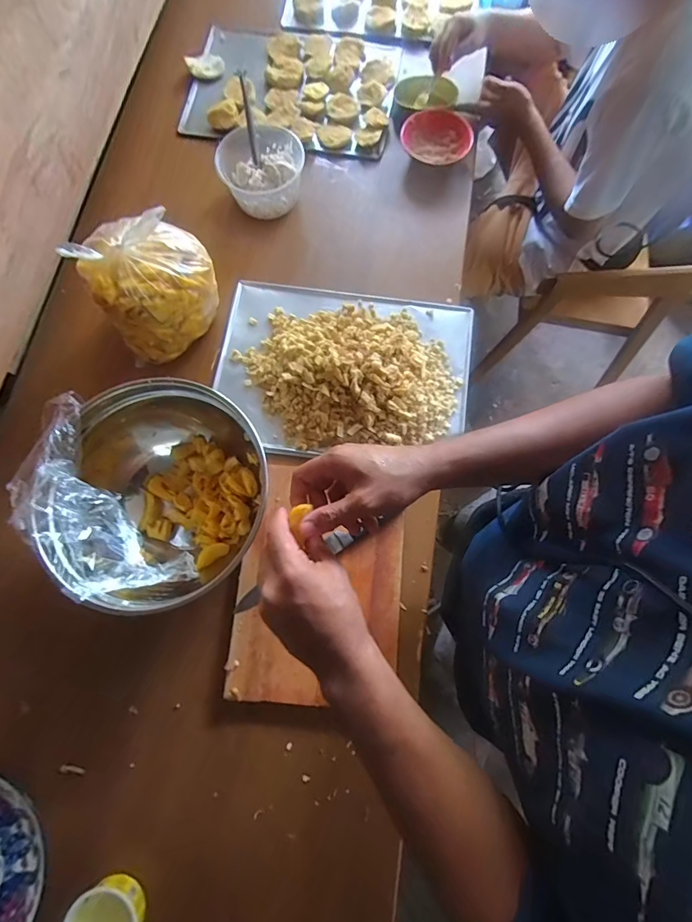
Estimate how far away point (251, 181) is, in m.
0.828
